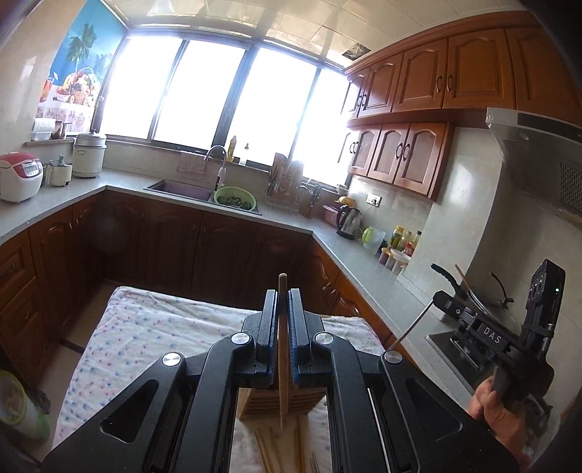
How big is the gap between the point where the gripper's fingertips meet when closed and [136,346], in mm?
425

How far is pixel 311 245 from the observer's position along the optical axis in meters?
1.464

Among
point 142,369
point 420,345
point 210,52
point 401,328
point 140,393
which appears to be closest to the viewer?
point 140,393

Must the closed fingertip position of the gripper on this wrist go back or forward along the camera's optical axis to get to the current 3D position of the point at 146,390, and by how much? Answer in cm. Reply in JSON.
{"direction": "back", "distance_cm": 8.7}

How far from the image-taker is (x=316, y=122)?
1.944 metres

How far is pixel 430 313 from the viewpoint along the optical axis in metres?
0.782

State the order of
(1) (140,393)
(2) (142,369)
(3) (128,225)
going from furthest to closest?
(3) (128,225), (2) (142,369), (1) (140,393)

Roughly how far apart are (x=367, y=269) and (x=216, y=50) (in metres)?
2.235

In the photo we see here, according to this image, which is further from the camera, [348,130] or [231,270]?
[348,130]

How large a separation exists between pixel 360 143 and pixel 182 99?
161.7 centimetres

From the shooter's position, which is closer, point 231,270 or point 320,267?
point 320,267

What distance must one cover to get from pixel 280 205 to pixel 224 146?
29.13 inches

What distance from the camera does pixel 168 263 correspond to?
54.15 inches

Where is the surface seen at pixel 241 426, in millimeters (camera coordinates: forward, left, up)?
(287, 67, -329)

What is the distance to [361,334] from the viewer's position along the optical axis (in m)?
0.644

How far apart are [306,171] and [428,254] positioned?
144.2cm

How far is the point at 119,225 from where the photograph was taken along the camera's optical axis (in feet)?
3.943

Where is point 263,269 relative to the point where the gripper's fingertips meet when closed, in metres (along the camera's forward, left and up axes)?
(1.393, 0.112, -0.176)

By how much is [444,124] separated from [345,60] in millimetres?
1374

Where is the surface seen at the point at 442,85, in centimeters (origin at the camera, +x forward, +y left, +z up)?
(67.1, -78.6, 73.9)

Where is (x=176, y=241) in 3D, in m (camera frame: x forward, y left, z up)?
(1.333, 0.664, -0.014)

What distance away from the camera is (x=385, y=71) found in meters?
1.130

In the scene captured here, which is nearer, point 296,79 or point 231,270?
point 231,270

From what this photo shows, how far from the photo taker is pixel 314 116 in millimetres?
1920

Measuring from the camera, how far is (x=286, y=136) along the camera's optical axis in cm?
194.0

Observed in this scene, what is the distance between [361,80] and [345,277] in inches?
62.89

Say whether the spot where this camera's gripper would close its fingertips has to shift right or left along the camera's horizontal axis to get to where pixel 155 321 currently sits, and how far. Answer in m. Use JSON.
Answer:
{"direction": "left", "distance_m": 0.295}
